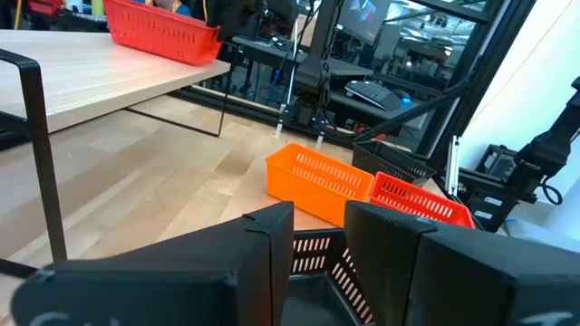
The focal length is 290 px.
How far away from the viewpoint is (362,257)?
87 mm

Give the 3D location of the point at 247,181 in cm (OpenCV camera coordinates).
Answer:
(-7.2, 2.5, 47.7)

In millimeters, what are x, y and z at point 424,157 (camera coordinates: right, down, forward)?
(352, -24, 779)

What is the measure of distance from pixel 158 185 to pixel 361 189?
306 mm

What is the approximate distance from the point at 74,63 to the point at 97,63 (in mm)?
25

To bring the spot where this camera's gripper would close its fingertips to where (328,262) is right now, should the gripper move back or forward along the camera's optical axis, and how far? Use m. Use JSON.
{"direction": "forward", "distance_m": 0.216}

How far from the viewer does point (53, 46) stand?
0.330m

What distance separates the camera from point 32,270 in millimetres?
241

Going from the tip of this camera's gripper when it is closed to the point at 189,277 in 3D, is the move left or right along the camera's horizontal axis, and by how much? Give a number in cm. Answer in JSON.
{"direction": "left", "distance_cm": 2.2}

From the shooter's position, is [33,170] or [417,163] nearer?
[33,170]

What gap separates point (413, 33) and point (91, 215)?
2479 millimetres

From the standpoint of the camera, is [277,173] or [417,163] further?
[417,163]

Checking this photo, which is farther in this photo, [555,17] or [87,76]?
[555,17]

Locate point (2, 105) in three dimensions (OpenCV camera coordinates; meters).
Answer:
(-0.175, -0.037, 0.175)

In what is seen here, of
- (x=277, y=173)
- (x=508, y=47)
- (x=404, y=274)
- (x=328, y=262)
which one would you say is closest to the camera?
(x=404, y=274)

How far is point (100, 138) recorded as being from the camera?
0.473 metres

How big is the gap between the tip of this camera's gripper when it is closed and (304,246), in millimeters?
209

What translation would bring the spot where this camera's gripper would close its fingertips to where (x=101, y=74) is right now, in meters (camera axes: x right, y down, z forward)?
(-0.199, -0.109, 0.177)

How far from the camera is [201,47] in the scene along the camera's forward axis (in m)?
0.425

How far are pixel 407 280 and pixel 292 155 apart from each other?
445mm

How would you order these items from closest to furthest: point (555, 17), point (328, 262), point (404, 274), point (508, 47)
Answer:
point (404, 274) < point (328, 262) < point (508, 47) < point (555, 17)

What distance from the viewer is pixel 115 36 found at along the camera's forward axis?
0.427 metres

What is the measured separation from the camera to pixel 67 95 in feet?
0.720

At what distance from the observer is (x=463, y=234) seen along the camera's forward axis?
0.061 meters

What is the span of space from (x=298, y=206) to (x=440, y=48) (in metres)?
2.336

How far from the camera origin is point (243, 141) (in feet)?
2.055

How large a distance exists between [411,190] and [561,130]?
55.3cm
